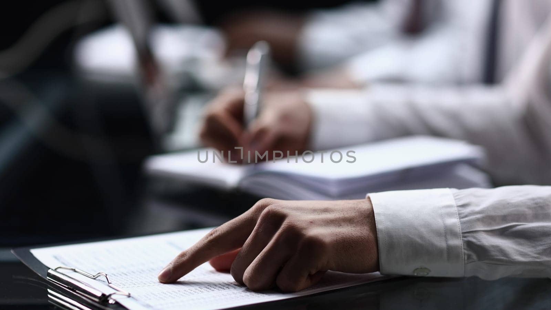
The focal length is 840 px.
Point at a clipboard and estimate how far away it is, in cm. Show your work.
Pixel: (72, 286)
Edge pixels: (11, 252), (125, 308)
Span in the image = sqrt((125 - 11)**2 + (308 - 252)**2) = 127 px
True span ~ 9.2 cm
Distance from the camera = focal length * true span / span in the image = 840 * 9.2 / 127 = 60.9 cm
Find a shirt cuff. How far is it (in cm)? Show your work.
Pixel: (418, 233)
Edge pixels: (381, 193), (459, 276)
Span in the image = sqrt((459 - 381)**2 + (276 - 193)**2) = 114 px
True span ~ 8.7 cm
Distance from the camera = focal length * true span / span in the image = 840 * 8.7 / 114 = 64.1 cm
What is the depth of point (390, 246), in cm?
63.1
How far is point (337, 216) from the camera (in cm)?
63.5
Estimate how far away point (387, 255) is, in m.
0.632
